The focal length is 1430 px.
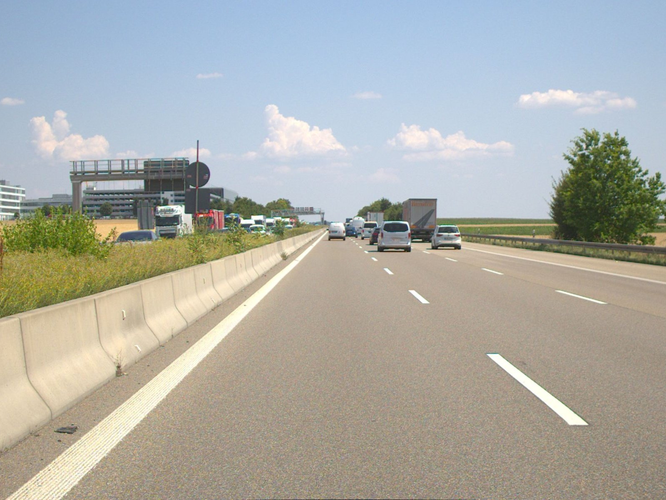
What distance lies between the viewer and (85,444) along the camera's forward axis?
10.1 metres

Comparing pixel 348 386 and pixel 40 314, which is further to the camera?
pixel 348 386

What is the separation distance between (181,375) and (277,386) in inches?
54.8

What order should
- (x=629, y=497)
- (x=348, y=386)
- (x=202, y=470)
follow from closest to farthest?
(x=629, y=497) < (x=202, y=470) < (x=348, y=386)

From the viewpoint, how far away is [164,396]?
1296 cm

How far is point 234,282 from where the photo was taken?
30408 millimetres

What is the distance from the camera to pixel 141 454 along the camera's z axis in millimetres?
9667

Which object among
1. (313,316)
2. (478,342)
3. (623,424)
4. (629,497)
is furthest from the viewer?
(313,316)

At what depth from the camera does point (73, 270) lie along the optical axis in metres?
16.9

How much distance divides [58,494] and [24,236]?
1319 cm

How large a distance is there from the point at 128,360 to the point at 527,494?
7.37m

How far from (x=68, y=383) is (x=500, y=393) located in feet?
13.5

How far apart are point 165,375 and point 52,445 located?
4.77 metres

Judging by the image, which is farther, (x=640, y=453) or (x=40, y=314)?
(x=40, y=314)

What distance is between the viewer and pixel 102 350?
1401cm

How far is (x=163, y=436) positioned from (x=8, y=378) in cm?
122

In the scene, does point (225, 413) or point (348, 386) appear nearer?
point (225, 413)

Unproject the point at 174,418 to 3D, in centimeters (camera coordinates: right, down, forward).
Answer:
(-128, 135, 1148)

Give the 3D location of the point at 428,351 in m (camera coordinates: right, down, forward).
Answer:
(1.19, 1.26, 17.77)

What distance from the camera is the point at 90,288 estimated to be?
15.0 metres

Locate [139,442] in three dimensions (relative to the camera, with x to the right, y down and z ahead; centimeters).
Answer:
(-139, 137, 1029)

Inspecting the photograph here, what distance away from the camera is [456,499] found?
8.05 m

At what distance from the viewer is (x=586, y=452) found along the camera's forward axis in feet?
32.4
